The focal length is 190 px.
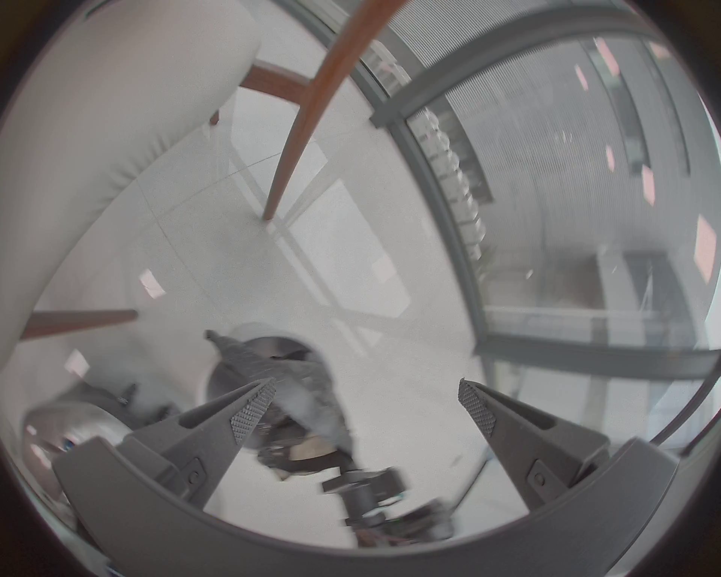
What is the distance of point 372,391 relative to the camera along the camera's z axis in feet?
2.12

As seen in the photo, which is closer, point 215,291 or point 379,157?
point 215,291

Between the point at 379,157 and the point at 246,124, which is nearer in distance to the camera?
the point at 246,124

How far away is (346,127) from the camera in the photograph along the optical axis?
560 millimetres

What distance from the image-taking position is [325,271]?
1.769 feet

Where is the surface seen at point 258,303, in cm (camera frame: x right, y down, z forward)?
(-25.2, 3.6, 44.1)

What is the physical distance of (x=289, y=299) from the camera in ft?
1.59

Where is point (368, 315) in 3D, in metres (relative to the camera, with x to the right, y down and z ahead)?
(0.025, 0.088, 0.627)

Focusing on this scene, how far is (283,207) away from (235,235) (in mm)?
143

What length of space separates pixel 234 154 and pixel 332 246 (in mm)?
371

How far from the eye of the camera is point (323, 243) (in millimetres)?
533

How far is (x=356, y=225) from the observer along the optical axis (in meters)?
0.59

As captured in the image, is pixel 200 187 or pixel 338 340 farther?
pixel 338 340

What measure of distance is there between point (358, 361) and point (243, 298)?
1.300 ft

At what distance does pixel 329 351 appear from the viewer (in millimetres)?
551

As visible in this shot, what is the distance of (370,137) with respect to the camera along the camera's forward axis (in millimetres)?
620

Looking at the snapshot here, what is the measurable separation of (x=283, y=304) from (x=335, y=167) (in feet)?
1.45

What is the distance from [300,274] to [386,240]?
32.4 centimetres

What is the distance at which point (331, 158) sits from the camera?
537mm

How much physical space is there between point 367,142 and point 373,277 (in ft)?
1.64

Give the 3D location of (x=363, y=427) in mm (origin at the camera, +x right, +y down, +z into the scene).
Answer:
(7, 519, 629)
